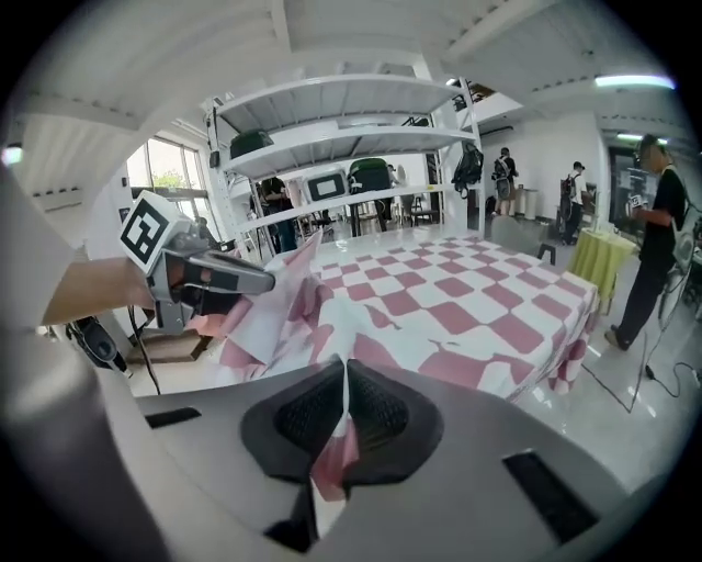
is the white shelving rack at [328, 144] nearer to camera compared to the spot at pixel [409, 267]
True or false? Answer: false
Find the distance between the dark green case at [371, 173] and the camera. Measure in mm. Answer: 1051 mm
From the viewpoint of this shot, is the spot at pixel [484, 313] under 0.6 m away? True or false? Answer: true
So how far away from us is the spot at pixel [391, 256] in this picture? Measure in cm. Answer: 62.2 cm
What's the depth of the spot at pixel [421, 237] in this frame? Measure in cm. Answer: 135.9 cm
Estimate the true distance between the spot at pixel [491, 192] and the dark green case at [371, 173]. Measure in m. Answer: 5.395 m
